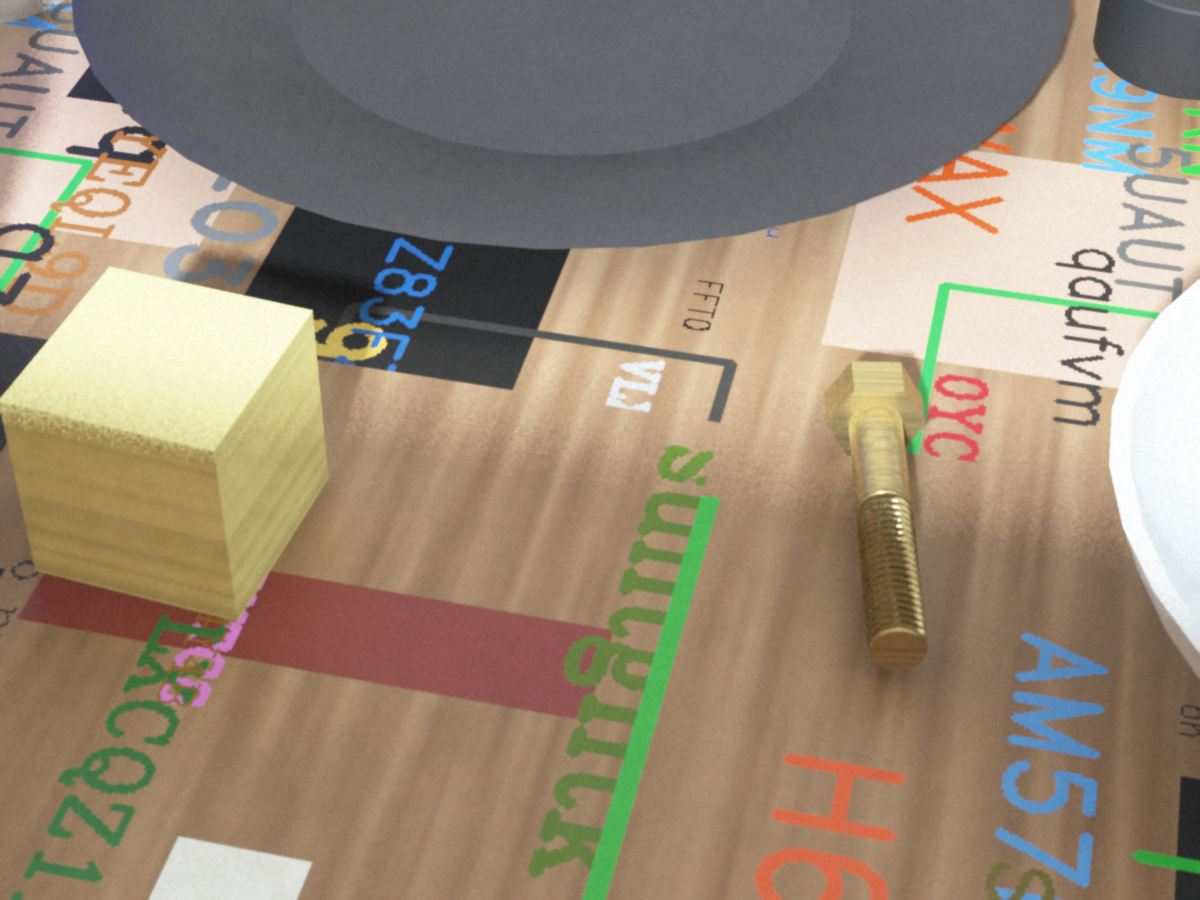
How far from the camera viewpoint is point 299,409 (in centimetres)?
38.9

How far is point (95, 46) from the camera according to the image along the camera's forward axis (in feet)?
1.620

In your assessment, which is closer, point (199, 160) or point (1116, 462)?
point (1116, 462)

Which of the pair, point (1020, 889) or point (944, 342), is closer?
point (1020, 889)

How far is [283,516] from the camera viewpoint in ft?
1.288

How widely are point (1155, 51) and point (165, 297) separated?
23.9cm

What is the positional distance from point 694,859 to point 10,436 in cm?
13.2

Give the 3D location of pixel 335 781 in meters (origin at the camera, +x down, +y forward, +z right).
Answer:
(0.052, 0.356, -0.042)

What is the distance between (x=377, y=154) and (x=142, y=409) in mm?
123

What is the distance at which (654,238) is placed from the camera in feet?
1.449

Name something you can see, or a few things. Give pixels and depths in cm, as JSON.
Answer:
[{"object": "cube", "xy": [168, 441], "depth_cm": 35.9}]

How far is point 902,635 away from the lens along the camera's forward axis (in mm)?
366

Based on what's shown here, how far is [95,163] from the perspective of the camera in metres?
0.486

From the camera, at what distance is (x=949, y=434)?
421mm

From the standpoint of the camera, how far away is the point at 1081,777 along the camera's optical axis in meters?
0.358

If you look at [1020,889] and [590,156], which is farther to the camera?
[590,156]

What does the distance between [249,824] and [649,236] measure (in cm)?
15.1

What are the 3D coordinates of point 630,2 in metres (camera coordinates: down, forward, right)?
(-0.105, 0.531, 0.007)
